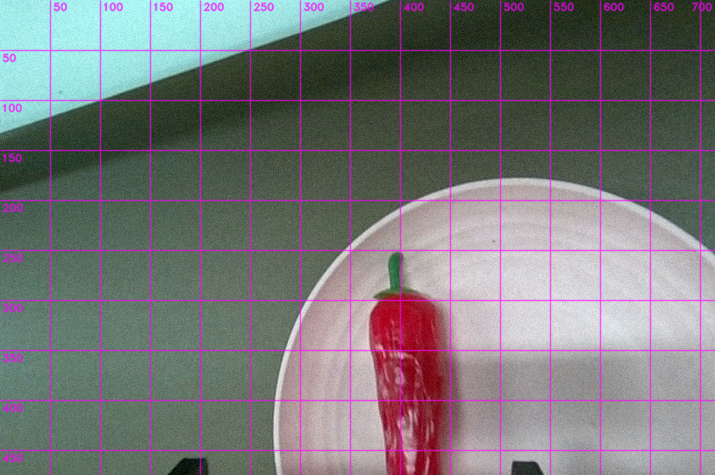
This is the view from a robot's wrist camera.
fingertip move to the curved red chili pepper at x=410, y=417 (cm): 2 to the right; 0 up; 4 forward
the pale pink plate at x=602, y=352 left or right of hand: right
